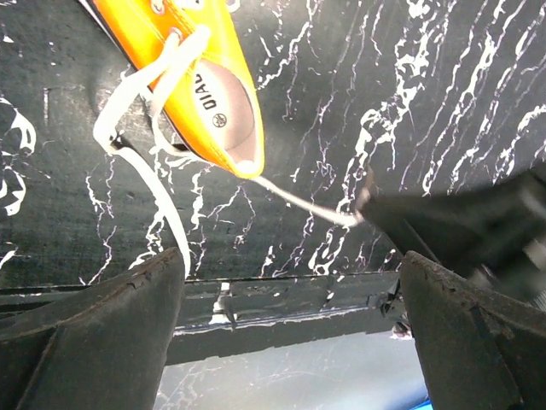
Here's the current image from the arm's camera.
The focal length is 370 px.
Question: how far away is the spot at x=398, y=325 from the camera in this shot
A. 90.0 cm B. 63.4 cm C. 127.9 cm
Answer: B.

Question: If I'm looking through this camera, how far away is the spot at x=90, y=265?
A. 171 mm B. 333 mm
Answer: B.

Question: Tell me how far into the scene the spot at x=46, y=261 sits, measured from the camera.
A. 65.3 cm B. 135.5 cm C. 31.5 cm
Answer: C.

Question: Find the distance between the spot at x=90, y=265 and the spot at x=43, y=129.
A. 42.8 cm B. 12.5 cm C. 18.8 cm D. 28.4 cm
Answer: B.

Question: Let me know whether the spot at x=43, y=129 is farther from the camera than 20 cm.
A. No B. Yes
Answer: B.

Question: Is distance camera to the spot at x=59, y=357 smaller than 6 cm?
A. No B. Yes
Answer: A.

